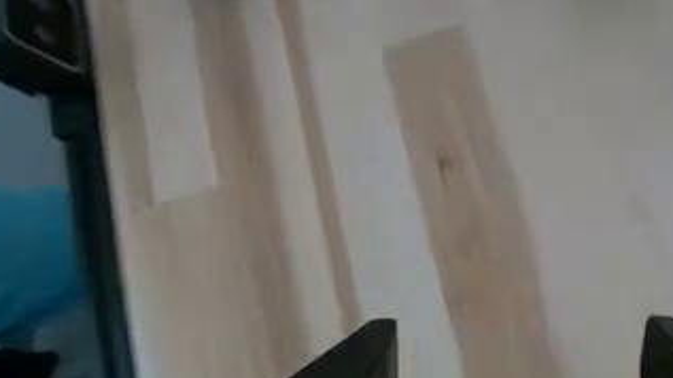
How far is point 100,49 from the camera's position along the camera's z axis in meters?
0.369

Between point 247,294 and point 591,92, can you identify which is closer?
point 591,92

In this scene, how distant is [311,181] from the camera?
1.012 ft

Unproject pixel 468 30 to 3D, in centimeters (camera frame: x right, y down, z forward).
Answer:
(5.8, -6.8, 30.0)

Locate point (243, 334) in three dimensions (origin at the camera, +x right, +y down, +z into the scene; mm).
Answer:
(-38, 62, 302)

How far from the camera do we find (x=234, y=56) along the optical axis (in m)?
0.340

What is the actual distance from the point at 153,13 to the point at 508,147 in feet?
0.626

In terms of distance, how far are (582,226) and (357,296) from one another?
0.096 meters

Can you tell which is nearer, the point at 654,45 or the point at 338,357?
the point at 338,357

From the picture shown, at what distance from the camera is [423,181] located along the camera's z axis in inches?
11.40

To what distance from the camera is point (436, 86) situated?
0.298 meters

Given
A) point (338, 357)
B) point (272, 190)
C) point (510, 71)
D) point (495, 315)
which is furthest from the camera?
point (272, 190)

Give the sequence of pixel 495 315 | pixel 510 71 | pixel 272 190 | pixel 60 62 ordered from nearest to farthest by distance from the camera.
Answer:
pixel 495 315 < pixel 510 71 < pixel 272 190 < pixel 60 62

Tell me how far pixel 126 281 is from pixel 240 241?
0.058m

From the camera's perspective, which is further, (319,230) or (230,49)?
(230,49)

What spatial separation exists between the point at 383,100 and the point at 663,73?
11.8 cm

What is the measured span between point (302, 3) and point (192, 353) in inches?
6.52

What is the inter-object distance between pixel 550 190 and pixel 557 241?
0.021 meters

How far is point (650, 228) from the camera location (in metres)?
0.250

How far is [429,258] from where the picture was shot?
11.03 inches

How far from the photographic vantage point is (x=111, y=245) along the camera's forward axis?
0.336 m

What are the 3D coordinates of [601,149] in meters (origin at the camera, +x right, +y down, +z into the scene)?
(0.106, -0.016, 0.265)

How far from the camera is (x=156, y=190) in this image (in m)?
0.337
